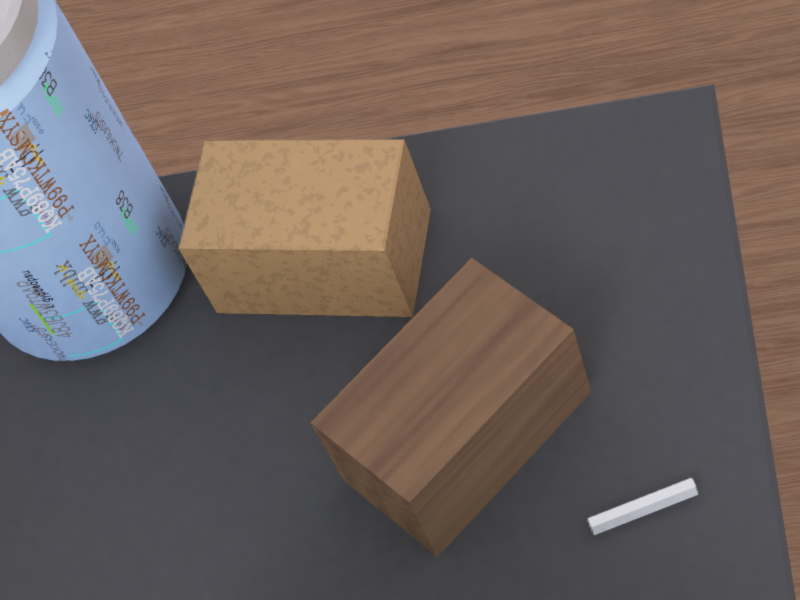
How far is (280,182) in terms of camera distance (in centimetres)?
61.4

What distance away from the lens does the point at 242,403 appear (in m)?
0.625

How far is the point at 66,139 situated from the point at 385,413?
0.409 ft

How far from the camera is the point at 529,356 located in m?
0.564

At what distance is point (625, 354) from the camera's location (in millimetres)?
603

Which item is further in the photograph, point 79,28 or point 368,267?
point 79,28

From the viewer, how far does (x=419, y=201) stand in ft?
2.074

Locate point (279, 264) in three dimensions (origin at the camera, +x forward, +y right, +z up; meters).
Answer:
(0.609, -0.039, 0.011)

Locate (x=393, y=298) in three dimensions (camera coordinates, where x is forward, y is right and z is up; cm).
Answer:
(61.8, -0.2, 0.0)

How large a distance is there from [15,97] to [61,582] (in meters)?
0.161

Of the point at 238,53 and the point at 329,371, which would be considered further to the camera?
the point at 238,53

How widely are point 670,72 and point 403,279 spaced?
120.5cm

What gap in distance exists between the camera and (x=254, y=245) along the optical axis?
23.74 inches

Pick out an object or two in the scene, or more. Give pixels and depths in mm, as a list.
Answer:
- box (307,227): 602 mm

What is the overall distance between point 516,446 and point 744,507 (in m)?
0.071

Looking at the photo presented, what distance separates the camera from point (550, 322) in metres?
0.568

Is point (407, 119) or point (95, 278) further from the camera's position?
point (407, 119)

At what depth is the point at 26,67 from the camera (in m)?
0.542
